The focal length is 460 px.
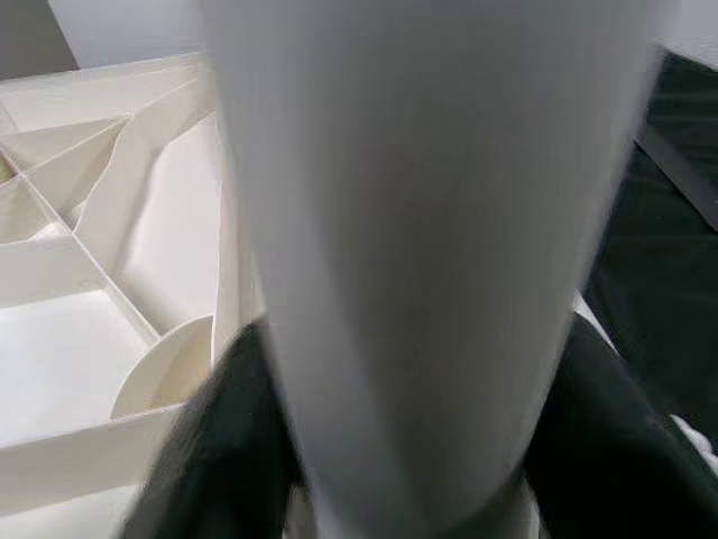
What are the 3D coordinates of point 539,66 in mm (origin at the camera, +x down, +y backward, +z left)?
(-19, -44, -17)

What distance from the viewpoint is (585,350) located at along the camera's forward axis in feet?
0.208

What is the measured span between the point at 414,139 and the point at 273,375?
1.43 inches

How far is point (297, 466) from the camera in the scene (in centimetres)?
6.4

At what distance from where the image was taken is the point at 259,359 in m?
0.066

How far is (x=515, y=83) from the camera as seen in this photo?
0.146 ft

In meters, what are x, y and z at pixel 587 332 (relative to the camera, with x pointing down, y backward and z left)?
(0.010, -0.066, -0.033)

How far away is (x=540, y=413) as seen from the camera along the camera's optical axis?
2.42 inches

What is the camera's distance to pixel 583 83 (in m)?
0.046

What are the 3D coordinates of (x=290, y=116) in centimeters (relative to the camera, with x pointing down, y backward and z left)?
(-1.5, -4.7, 0.7)

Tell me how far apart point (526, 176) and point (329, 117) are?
0.022 m

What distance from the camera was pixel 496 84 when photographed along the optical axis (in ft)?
0.145

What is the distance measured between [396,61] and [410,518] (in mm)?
54

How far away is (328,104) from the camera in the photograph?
0.150 feet

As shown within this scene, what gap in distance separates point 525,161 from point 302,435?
0.044m

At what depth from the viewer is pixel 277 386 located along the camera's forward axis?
0.062 m
